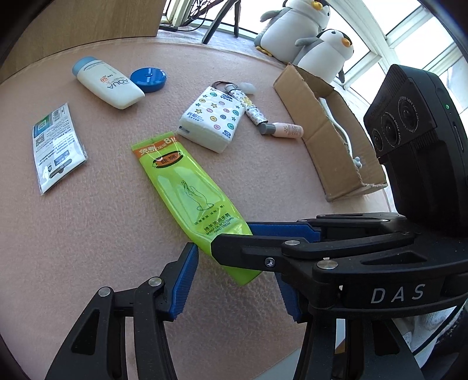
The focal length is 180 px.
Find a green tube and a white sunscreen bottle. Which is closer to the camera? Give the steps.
Green tube: pixel (200, 207), depth ≈ 12.7 cm
White sunscreen bottle: pixel (106, 82), depth ≈ 15.2 cm
Depths: 12.7 < 15.2
Answer: green tube
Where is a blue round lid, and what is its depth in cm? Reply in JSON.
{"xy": [150, 79], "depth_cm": 19.1}
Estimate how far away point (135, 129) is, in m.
0.17
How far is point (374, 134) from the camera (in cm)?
10.4
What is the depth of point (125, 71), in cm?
19.3
